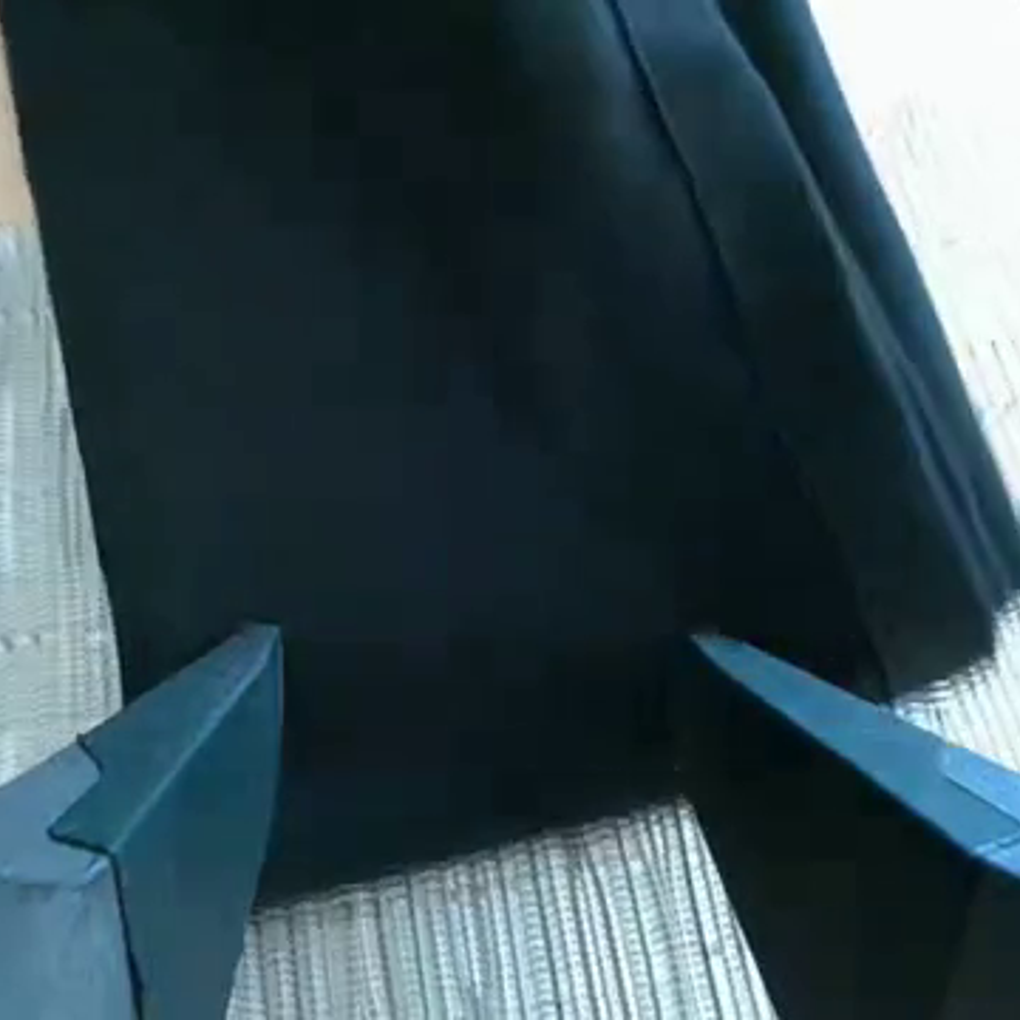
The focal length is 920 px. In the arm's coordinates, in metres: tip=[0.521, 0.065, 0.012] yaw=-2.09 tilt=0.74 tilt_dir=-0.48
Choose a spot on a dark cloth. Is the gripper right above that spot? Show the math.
Dark cloth: at (525, 415)
Going straight down, the gripper lands at: (487, 680)
Error right in the image ≈ 0.006 m
Error up in the image ≈ 0.034 m
Image right, in the arm's axes = (cos(yaw), sin(yaw)) = (cos(-2.09), sin(-2.09)) = (-0.496, -0.868)
Image up, in the arm's axes = (-sin(yaw), cos(yaw)) = (0.868, -0.496)
Move = error right × image right + error up × image up = 0.006 × (-0.496, -0.868) + 0.034 × (0.868, -0.496) = (0.027, -0.022) m
Goal = tip + move = (0.521, 0.065) + (0.027, -0.022) = (0.548, 0.043) m
Length of the move = √(0.027² + (-0.022)²) = 0.035 m
Lined up (within 0.02 m)? 0.035 ≥ 0.02, so no
